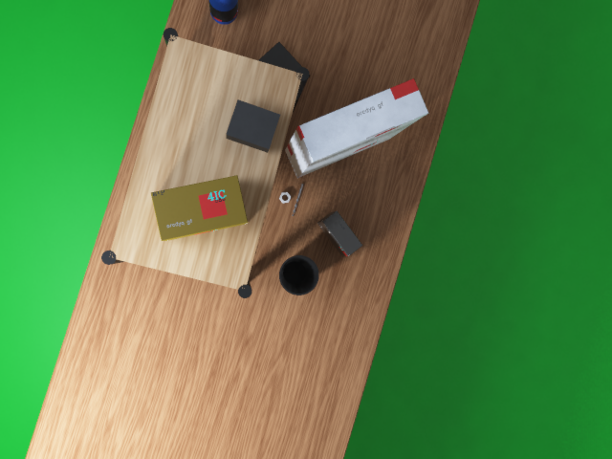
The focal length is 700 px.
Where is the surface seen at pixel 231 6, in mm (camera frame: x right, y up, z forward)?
(-131, 398, 1259)

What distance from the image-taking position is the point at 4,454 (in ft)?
6.155

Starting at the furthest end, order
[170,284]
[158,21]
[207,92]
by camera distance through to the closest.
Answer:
[158,21], [170,284], [207,92]

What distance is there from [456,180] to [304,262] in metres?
0.846

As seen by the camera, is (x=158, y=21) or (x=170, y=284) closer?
(x=170, y=284)

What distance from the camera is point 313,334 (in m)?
1.354

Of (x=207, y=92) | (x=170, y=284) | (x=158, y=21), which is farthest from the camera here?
(x=158, y=21)

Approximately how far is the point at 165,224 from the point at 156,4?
3.786 ft

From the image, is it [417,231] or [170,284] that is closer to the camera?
[170,284]

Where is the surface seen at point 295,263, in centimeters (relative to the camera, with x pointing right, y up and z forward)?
(-1.9, -6.5, 134.9)

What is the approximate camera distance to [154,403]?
1323mm

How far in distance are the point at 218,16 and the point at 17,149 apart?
85.6 centimetres

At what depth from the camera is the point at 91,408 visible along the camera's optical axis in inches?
51.65

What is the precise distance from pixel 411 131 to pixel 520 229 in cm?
79.3

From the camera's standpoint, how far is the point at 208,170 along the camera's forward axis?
3.461 ft

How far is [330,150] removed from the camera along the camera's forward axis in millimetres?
1074

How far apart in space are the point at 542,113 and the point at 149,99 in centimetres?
122.0

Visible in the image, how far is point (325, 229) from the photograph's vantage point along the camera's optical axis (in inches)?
51.64

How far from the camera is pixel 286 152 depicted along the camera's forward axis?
1.347 metres

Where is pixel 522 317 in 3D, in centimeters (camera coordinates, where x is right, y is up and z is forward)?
(63.3, -25.9, 202.1)

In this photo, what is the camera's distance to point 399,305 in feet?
6.514

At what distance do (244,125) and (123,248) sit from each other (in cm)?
25.1

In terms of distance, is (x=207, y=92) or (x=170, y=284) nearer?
(x=207, y=92)
